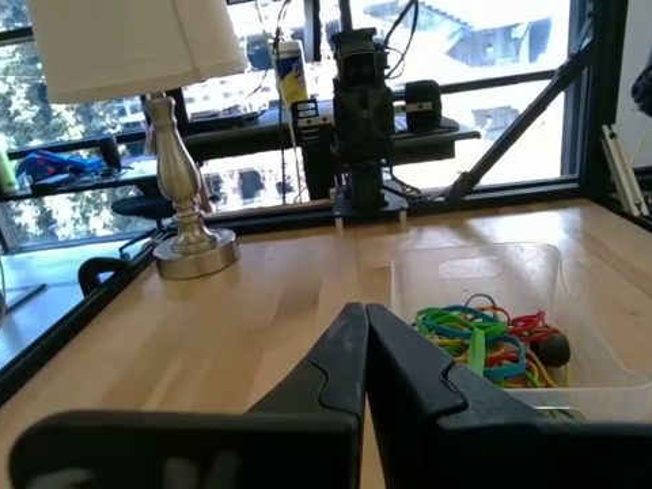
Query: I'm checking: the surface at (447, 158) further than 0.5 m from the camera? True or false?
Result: true
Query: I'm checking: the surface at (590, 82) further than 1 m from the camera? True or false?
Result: false
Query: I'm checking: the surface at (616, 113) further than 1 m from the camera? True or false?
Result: false
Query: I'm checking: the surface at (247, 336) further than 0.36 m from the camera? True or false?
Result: true
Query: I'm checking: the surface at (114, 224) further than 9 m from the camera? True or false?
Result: false
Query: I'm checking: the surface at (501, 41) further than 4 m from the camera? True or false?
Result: false
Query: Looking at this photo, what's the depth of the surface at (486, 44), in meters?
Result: 2.481
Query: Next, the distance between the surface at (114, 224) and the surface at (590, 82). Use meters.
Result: 3.671
